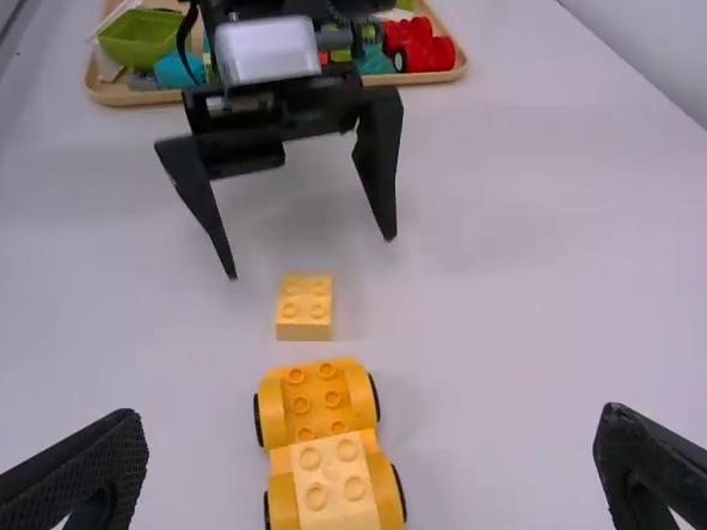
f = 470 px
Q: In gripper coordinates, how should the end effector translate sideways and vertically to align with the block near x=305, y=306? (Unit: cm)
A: 3.7 to the left and 7.2 down
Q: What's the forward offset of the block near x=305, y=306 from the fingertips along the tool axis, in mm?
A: 167
